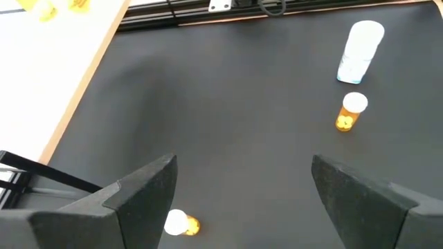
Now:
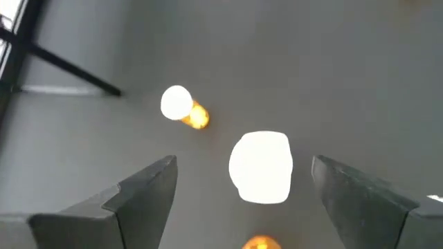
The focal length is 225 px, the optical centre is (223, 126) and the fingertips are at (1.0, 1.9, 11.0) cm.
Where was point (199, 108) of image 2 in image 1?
[192, 220]
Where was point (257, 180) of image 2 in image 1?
out of view
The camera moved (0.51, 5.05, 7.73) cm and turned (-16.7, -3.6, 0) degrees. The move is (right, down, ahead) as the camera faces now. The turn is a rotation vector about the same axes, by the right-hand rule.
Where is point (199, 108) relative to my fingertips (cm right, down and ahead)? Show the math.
Same point in image 1: (192, 220)
Lens distortion: small
Corrected for the turn = (192, 220) rotated by (16.7, 3.6, 0) degrees = (208, 149)
Shift in y = 149 - 108 = 41 px
Pixels from centre = 149 - 126 = 23 px
Depth = (focal length * move down - pixels from centre * move ahead) / shift = (225 * 5.05 - 23 * 7.73) / 41 = (1136.25 - 177.79) / 41 = 958.46 / 41 = 23.4 cm
Right of the camera = (x - centre x) * depth / focal length = (199 - 223) * 23.4 / 225 = -2.5 cm
Down from the camera = (y - centre y) * depth / focal length = (108 - 126) * 23.4 / 225 = -1.9 cm
From the fingertips = (right, down, depth) - fingertips = (-2.5, -1.9, 23.4) - (1.0, 1.9, 11.0) = (-3.5, -3.8, 12.4) cm
Would the fingertips close on that exact spot? no
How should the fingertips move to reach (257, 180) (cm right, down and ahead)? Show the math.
Same point in image 1: out of view, so can't triangulate
Depth by eye: about 14.1 cm
Right of the camera = (x - centre x) * depth / focal length = (257 - 223) * 14.1 / 225 = 2.1 cm
Down from the camera = (y - centre y) * depth / focal length = (180 - 126) * 14.1 / 225 = 3.4 cm
From the fingertips = (right, down, depth) - fingertips = (2.1, 3.4, 14.1) - (1.0, 1.9, 11.0) = (1.1, 1.5, 3.1) cm
Would the fingertips close on that exact spot? no
